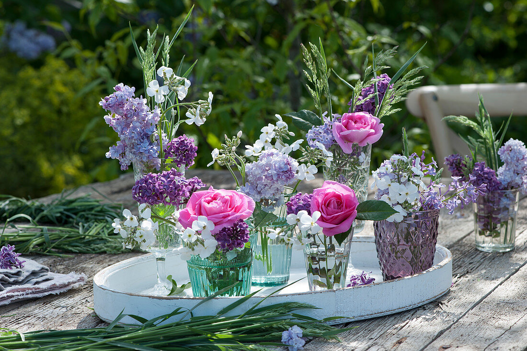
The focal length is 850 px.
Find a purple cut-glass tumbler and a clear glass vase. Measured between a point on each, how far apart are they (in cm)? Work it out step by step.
Purple cut-glass tumbler: at (406, 244), depth ≈ 115.7 cm
Clear glass vase: at (163, 231), depth ≈ 115.9 cm
Offset in the image plane ≈ 33.1 cm
Depth offset = 115.9 - 115.7 = 0.2 cm
Distance = √(offset in the image plane² + depth offset²) = √(33.1² + 0.2²) = 33.1 cm
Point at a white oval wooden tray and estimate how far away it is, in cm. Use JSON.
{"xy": [330, 301], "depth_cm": 107.1}
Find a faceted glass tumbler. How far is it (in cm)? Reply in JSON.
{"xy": [351, 173], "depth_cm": 124.3}
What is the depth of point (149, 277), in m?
1.241
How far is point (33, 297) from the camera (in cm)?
122.1
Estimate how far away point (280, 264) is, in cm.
120.0
